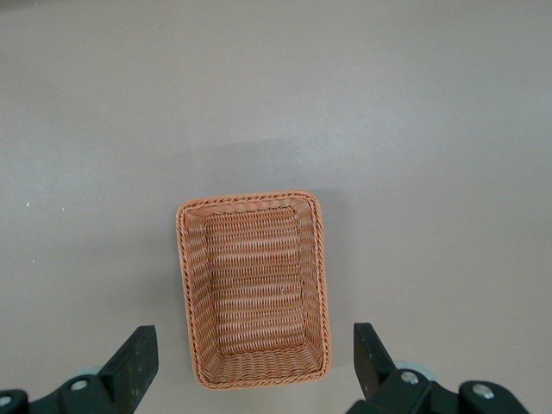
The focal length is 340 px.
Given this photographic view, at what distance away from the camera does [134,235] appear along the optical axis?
62.2 centimetres

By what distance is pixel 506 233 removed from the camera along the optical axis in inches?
24.21

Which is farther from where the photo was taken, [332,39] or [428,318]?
[428,318]

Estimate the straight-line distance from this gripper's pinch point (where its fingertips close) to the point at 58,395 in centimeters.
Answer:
8.5

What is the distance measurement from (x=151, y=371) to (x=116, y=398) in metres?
0.031

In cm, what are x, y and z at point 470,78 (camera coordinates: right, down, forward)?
(34.3, -23.2, 59.0)

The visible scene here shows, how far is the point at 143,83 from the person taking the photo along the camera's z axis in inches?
23.47

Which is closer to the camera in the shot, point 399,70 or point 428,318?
point 399,70

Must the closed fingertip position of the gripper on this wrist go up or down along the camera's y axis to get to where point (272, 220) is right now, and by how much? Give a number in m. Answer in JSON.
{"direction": "up", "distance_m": 0.038}

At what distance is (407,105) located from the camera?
59.5 cm

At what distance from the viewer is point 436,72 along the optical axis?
589 millimetres

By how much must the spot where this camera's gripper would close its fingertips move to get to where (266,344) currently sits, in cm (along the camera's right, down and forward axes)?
(-1.2, 19.7, 46.4)

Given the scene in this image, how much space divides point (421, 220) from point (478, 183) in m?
0.123

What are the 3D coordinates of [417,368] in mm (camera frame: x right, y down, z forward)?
(268, 310, 640)

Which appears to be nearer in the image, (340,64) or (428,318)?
(340,64)

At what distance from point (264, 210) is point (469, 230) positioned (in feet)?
1.254

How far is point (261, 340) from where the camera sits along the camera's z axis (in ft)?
2.057

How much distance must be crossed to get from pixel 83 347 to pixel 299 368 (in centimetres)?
42.1

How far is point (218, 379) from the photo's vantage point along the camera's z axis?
1.851ft

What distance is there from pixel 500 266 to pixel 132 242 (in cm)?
69.2

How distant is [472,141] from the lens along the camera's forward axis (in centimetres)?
60.0

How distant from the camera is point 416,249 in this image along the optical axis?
0.619 m

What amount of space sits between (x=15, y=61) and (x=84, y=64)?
4.88 inches

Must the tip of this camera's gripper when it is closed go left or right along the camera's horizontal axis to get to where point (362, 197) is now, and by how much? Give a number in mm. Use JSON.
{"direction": "right", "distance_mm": 165}

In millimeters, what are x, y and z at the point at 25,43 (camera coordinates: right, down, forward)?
(-452, -295, 592)
